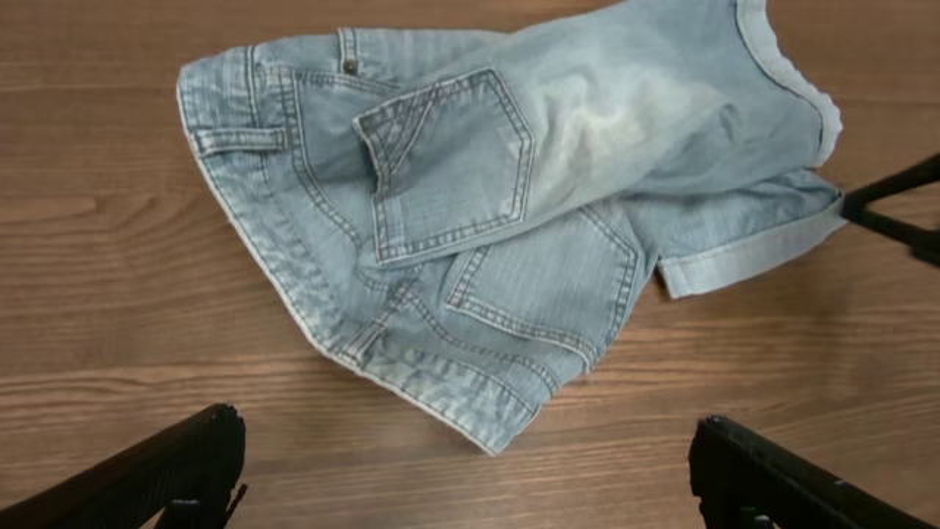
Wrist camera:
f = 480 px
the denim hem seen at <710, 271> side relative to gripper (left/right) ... right
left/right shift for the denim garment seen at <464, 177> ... left: 0.5 cm
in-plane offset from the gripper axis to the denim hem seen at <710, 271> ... right: 20.3 cm and down: 10.9 cm
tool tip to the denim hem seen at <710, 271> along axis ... 29.0 cm
